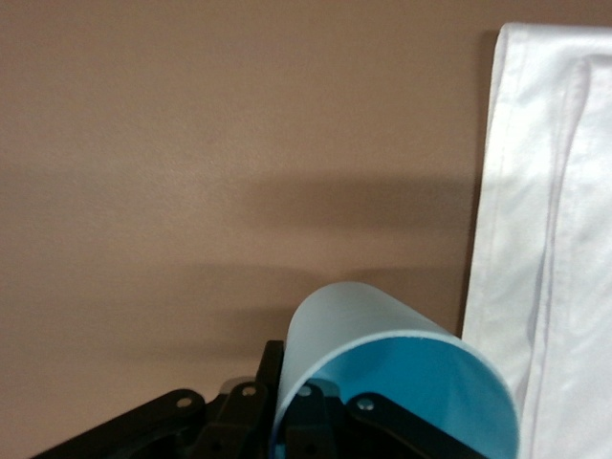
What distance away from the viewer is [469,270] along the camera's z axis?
0.218m

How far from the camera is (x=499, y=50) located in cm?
20.2

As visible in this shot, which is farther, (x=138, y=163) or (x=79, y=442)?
(x=138, y=163)

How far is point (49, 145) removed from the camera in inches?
8.06

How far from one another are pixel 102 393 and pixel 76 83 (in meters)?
0.180

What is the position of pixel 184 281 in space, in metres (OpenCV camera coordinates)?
(-0.073, 0.028, 0.215)

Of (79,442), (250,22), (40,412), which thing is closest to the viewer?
(79,442)

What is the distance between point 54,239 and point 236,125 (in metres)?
0.123

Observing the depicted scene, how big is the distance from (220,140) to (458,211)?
0.142 m

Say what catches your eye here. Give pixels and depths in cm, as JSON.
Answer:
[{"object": "cup", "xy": [383, 335], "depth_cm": 11.3}]

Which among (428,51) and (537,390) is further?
(537,390)

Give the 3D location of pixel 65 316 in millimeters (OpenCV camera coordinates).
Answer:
(-143, 49, 216)

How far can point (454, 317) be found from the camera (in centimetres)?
22.2

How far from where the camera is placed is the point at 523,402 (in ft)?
0.742

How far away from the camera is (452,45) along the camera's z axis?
0.204 meters

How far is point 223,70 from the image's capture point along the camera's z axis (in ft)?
0.665

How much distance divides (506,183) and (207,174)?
171 millimetres

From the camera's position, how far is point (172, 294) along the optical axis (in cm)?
21.6
